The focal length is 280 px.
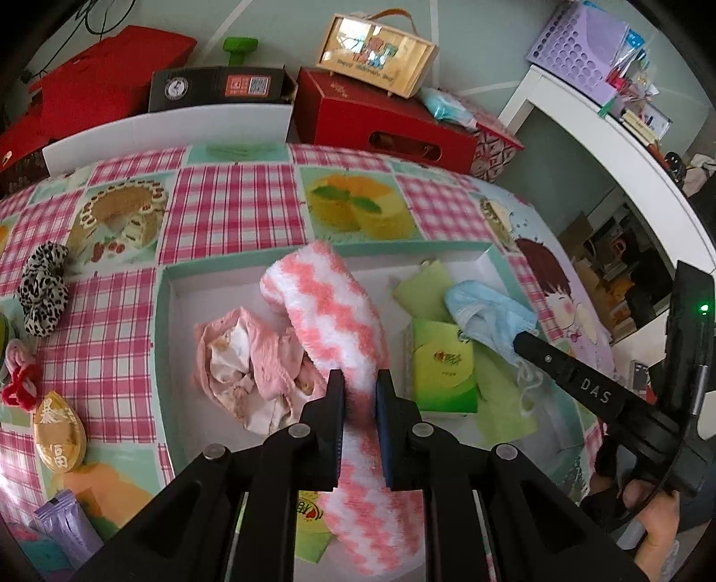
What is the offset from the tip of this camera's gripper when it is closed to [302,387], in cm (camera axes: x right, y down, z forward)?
(-2.7, 0.6, 0.3)

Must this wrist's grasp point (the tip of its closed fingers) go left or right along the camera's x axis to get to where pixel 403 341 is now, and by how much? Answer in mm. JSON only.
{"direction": "right", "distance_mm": 34}

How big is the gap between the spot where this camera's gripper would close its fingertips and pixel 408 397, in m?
0.046

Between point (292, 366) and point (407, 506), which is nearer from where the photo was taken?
point (407, 506)

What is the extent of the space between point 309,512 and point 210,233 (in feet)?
0.659

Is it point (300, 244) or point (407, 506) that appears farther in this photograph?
point (300, 244)

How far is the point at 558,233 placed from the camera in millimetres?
1249

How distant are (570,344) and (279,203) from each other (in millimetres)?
368

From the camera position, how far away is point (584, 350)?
26.7 cm

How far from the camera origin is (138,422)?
11.3cm

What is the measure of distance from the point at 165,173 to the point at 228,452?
27.1 cm

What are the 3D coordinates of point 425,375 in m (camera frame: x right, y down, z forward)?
(0.042, 0.041, 0.160)

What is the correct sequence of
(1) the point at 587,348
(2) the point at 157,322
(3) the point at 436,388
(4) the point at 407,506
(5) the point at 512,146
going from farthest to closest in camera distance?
(5) the point at 512,146 > (1) the point at 587,348 > (3) the point at 436,388 > (2) the point at 157,322 > (4) the point at 407,506

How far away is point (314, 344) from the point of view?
0.386 ft

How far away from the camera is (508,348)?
180 millimetres

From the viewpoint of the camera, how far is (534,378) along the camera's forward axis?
181mm

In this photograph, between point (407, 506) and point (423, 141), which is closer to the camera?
point (407, 506)

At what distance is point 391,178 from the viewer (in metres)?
0.300

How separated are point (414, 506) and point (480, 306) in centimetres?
13.6

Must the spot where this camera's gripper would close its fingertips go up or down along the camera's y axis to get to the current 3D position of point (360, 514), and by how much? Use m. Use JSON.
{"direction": "down", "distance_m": 0.051}

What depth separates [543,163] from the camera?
782mm

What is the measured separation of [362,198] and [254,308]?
163mm

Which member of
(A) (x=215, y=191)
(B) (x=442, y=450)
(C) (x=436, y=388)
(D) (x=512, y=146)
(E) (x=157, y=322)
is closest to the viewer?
(B) (x=442, y=450)

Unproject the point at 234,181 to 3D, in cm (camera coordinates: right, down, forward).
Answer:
(-11.6, -12.0, 22.3)

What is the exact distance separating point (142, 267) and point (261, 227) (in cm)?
10.3

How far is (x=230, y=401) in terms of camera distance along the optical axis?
12.2 cm

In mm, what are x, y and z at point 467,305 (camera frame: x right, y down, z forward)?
(78, -1, 184)
